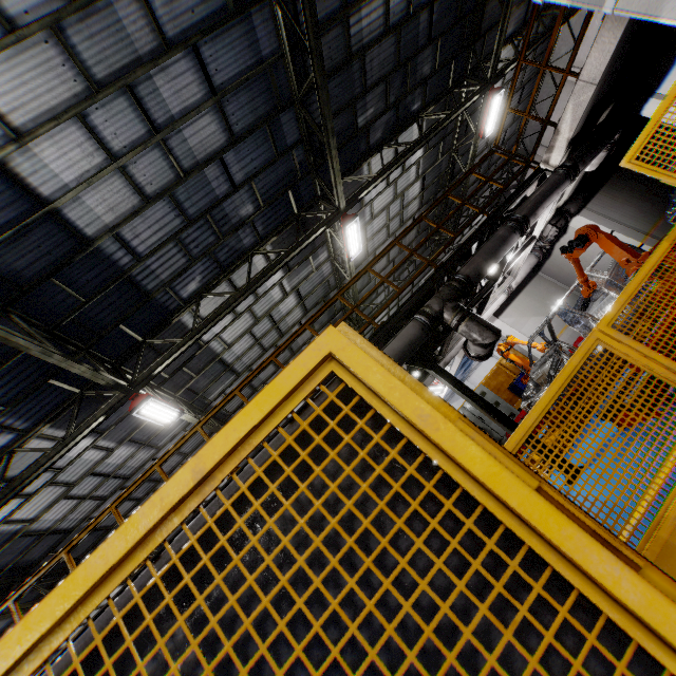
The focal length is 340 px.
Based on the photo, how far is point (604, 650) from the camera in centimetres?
59

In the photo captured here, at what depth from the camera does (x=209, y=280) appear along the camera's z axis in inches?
376

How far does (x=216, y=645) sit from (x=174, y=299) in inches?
371

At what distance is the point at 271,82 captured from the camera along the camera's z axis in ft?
24.6

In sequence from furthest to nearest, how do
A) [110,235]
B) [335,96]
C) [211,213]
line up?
[335,96] > [211,213] > [110,235]

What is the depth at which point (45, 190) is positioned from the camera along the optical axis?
5.80m

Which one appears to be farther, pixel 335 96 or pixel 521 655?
pixel 335 96

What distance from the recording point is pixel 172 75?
6121mm

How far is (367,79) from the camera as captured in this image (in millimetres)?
9344

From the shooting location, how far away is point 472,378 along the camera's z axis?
3033cm

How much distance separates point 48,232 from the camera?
6.18 meters

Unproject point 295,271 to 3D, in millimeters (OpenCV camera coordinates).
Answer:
(-1539, -2374, 12156)

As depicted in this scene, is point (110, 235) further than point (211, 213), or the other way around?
point (211, 213)

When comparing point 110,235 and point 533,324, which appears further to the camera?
point 533,324

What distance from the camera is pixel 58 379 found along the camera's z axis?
8.05m

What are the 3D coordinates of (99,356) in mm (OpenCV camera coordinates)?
(-5836, 453, 8281)

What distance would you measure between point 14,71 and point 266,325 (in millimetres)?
8937

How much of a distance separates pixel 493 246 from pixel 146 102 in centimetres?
711

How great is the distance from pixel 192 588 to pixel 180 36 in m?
8.11

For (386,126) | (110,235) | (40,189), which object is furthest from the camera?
(386,126)

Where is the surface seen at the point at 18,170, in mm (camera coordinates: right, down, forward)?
(-5111, -2678, 5406)

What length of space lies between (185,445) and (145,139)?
11.2 metres

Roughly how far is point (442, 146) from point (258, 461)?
16446 millimetres
